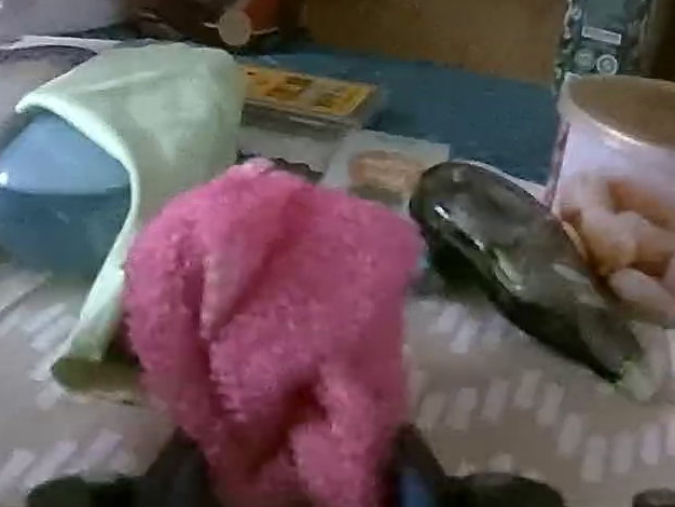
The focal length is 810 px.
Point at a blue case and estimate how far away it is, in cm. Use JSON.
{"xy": [55, 199], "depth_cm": 21.2}
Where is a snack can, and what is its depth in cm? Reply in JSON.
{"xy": [674, 199], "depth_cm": 21.3}
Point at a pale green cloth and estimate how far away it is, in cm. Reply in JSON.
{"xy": [152, 99], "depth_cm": 25.1}
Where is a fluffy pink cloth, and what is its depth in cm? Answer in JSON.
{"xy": [274, 304], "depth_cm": 12.8}
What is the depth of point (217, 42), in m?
0.456
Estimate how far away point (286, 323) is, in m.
0.127
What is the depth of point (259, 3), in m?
0.442
